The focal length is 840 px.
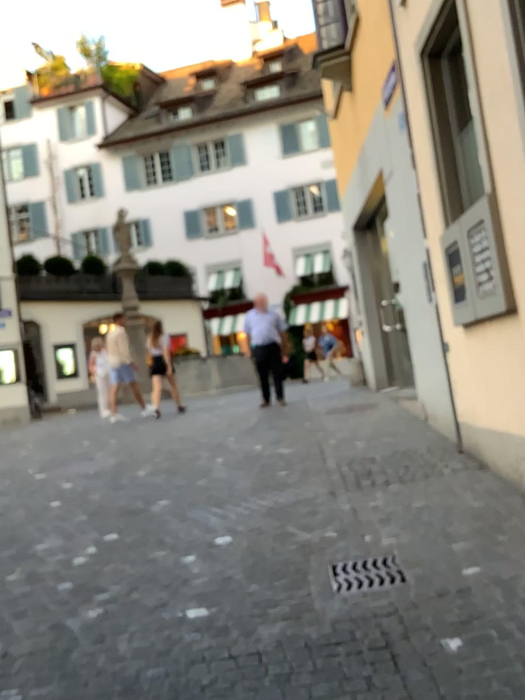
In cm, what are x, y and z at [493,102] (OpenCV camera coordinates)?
(129, -138, 454)

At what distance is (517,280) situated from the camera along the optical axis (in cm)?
467

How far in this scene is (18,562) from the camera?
5.00 m

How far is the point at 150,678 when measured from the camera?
3357 millimetres

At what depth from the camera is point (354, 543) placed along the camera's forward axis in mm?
4894

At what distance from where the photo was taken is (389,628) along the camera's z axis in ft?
11.9

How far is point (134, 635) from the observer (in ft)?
12.5

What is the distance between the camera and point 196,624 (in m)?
3.88

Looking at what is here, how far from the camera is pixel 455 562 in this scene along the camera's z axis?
433 cm

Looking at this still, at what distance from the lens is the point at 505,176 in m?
4.58
